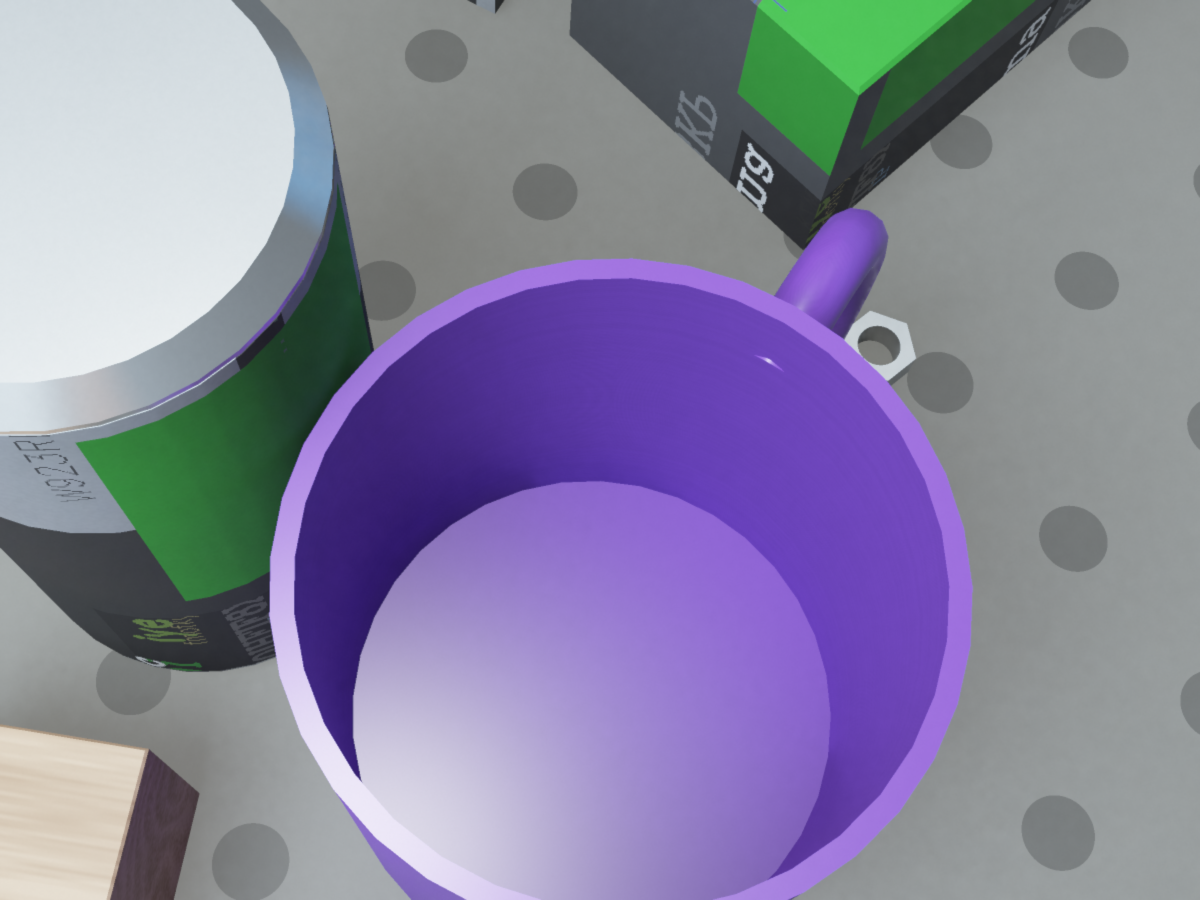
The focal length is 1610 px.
**Between the spot at pixel [105, 539] and the mug at [624, 585], which is further from where the shot was taken?**
mug at [624, 585]

**Give me the depth of the spot at pixel [686, 619]. Give it in millimetres. A rough figure will do.**
288

**So how far away from us is the spot at pixel [489, 2] in this picture? Give it in millimetres. A rough figure will do.**
333

**For this image, determine the depth of the spot at pixel [1027, 56]. Give it in millimetres. A rough figure will do.**
340

**please estimate depth for the spot at pixel [1009, 871]
Give it in millimetres. A rough figure will do.**
279

**quick q: the spot at pixel [166, 633] under 600 mm from the cam? (yes/no)**
Yes

**What's the depth to the spot at pixel [916, 210]? Give it in millimetres. A rough figure will do.**
325

